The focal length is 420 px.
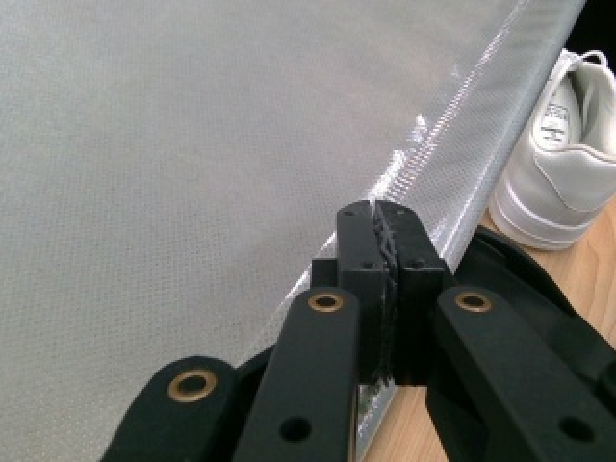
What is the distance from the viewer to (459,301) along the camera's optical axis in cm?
7.2

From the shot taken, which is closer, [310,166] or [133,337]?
[133,337]

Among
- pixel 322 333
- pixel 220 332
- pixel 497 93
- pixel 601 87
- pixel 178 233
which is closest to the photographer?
pixel 322 333

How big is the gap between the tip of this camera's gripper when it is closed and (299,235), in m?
0.018

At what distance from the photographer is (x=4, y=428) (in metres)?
0.093

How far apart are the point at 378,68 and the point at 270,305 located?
10.5 centimetres

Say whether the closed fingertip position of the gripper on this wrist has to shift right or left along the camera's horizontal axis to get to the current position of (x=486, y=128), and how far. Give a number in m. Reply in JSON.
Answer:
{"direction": "right", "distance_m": 0.045}

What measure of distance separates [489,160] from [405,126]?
0.103ft

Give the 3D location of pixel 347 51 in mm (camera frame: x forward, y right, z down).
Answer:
(161, 15, -70)

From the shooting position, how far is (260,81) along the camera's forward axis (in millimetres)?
149

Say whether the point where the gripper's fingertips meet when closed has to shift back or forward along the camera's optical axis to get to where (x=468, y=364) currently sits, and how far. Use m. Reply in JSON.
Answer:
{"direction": "back", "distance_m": 0.052}

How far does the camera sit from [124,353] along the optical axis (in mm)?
101

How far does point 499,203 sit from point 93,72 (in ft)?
1.005

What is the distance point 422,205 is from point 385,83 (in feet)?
0.213

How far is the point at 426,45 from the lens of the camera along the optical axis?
0.167 m

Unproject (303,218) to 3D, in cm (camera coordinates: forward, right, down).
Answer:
(11.7, -0.1, -0.4)

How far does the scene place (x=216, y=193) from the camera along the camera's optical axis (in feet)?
0.412

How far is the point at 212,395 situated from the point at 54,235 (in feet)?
0.271

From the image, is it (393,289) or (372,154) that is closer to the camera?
(393,289)

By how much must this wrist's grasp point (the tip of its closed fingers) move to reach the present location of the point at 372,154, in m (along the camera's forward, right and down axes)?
(0.026, 0.005, -0.027)

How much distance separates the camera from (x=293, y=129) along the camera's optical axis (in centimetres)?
14.0

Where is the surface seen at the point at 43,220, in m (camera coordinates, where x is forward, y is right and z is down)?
(0.117, -0.072, -0.003)

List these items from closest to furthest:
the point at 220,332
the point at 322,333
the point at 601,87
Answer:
the point at 322,333, the point at 220,332, the point at 601,87

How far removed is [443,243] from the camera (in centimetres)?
10.0

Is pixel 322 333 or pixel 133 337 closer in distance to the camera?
pixel 322 333

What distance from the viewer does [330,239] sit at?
0.106 metres

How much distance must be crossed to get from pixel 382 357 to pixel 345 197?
0.169ft
